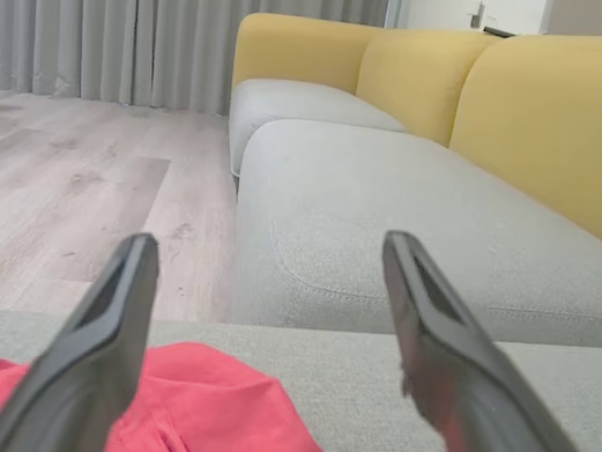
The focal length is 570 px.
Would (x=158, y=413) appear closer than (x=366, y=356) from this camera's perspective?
Yes

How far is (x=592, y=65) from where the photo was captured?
3.696 feet

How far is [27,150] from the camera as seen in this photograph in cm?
217.6

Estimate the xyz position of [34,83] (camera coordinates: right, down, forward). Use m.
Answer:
(-1.664, -0.888, 3.406)

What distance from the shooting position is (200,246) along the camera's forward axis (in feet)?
5.039

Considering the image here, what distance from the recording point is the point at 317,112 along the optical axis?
1.801 metres

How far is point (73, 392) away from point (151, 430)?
21.0cm

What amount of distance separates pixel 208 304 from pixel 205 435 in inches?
39.18

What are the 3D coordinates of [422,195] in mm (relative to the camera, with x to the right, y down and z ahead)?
(195, -49, 922)

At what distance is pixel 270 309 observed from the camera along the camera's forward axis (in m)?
0.658

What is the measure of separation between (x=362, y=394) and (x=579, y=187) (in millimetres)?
888

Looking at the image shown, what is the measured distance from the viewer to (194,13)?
3.427 m

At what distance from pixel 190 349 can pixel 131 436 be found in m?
0.059

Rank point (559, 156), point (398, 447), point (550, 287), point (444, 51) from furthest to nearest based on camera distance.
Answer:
point (444, 51) → point (559, 156) → point (550, 287) → point (398, 447)

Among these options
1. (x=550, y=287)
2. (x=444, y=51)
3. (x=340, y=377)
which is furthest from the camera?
(x=444, y=51)

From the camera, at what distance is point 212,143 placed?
2756 mm

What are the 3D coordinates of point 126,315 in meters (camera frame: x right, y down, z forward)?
(-0.025, 0.013, 0.081)

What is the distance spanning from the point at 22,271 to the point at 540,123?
1.192 m

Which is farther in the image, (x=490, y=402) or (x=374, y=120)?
(x=374, y=120)

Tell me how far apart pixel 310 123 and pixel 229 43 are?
223.4 centimetres

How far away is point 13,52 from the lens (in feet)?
10.940

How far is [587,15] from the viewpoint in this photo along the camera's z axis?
1.651m

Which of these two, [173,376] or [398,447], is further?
[398,447]
